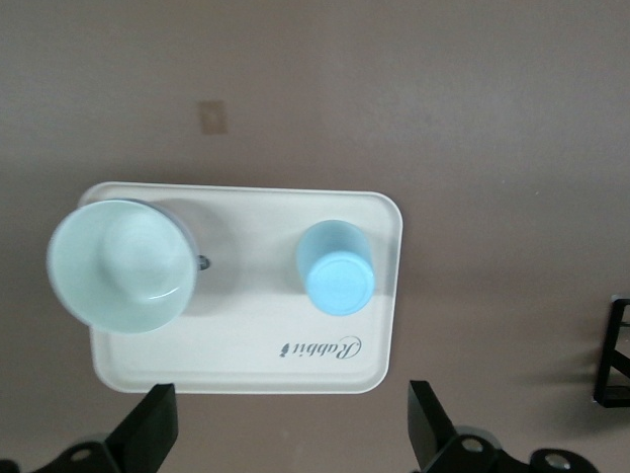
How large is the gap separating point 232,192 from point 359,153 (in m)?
0.128

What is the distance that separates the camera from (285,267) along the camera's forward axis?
398 mm

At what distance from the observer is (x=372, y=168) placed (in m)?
0.381

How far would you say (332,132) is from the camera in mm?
371

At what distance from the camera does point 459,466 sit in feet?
0.310

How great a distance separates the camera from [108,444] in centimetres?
11.3

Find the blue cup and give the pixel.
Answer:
(337, 270)

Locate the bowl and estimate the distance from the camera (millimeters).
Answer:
(122, 263), 372 millimeters

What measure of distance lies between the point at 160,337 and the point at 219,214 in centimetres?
14.7

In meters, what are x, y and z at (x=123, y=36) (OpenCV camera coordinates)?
(-0.167, -0.174, 0.343)

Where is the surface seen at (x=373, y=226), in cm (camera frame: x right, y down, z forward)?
(5.9, -1.0, 39.2)

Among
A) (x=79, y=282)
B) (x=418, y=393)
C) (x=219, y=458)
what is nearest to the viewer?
(x=418, y=393)

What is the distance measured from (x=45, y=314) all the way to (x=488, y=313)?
46.6 cm

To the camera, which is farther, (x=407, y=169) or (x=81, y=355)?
(x=81, y=355)

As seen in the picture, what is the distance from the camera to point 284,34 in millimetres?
349

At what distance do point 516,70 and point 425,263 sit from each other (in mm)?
204

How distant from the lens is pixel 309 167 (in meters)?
0.378

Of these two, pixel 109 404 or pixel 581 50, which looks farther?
pixel 109 404

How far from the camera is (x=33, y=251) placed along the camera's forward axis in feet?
1.253
